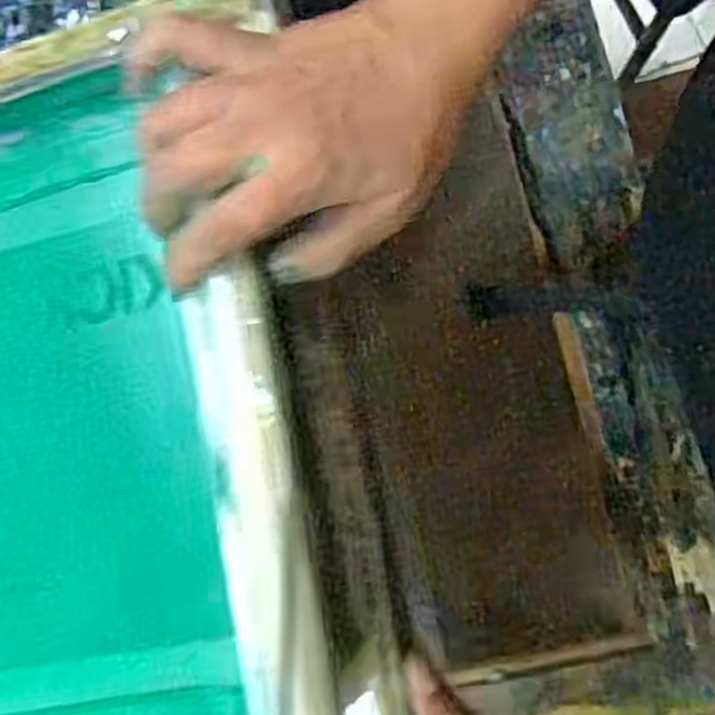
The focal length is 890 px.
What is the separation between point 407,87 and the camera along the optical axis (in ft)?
1.119

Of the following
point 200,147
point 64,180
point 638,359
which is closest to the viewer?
point 200,147

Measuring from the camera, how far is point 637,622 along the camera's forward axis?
0.584 m

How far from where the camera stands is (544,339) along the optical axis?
59.3 centimetres

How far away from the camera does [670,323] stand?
0.570m

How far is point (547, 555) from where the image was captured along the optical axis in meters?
0.592

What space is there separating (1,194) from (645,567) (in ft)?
1.472

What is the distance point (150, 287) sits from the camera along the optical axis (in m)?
0.472

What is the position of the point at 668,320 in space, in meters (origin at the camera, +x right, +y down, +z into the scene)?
(0.196, -0.027, 0.571)

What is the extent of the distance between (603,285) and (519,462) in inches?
5.00

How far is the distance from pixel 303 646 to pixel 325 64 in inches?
8.55

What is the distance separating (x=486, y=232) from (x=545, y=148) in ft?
0.226

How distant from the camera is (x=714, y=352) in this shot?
0.560 meters

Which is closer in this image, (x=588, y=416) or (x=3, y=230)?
(x=3, y=230)

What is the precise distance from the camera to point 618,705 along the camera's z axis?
582mm

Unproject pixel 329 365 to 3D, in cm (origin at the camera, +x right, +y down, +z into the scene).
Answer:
(-1.9, 0.2, 59.9)

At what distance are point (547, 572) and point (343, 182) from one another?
34.6 centimetres

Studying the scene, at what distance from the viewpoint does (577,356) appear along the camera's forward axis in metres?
0.589

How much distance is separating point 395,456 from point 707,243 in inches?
9.52

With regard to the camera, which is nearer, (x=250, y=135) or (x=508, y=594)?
(x=250, y=135)

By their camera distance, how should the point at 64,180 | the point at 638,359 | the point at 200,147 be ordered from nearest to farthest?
1. the point at 200,147
2. the point at 64,180
3. the point at 638,359

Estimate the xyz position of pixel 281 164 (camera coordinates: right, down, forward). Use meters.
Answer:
(-0.028, -0.073, 0.326)

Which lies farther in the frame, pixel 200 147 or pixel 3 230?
pixel 3 230
